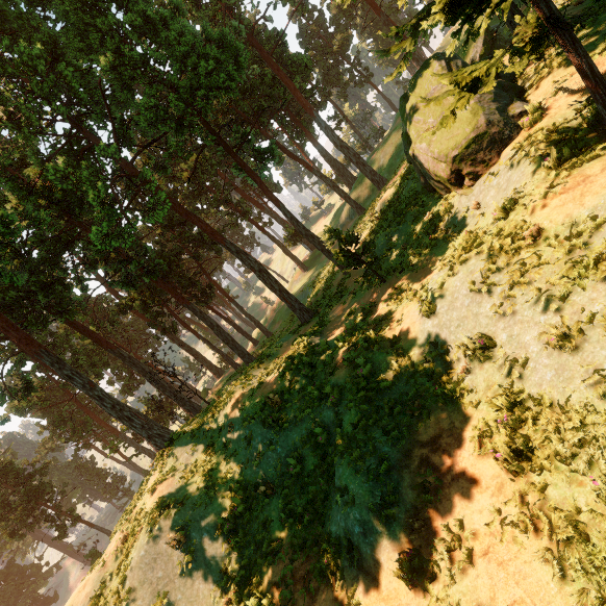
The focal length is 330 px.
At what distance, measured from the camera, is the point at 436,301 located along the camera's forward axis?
29.9 feet

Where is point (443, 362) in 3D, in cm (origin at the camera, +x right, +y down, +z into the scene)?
(364, 155, 867)

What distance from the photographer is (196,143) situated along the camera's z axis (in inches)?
1709

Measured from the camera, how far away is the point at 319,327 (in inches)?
677

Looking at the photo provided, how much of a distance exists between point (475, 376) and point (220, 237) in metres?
16.2

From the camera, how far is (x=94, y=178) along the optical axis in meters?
15.6

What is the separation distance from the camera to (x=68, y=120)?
59.9 ft

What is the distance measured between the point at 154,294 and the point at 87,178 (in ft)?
70.7

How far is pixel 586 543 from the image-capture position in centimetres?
451

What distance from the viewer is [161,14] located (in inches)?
664

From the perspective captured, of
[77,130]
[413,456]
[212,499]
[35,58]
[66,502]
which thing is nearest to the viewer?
[413,456]

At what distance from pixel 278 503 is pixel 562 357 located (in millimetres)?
9855

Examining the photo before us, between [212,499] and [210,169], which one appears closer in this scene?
[212,499]

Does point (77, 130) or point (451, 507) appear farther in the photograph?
point (77, 130)

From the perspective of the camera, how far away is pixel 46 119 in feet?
57.1

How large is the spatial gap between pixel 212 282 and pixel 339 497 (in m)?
33.1

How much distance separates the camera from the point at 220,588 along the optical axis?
37.3ft

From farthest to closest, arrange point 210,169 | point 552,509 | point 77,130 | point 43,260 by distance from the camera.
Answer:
point 210,169 > point 43,260 > point 77,130 > point 552,509

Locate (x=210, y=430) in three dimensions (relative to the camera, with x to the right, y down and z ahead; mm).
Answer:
(-4506, 6232, 16527)

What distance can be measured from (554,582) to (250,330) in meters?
75.7

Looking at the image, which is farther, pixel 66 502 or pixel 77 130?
pixel 66 502

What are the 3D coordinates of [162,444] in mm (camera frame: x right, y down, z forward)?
(-7293, 7337, 17622)

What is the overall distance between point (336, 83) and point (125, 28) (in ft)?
188
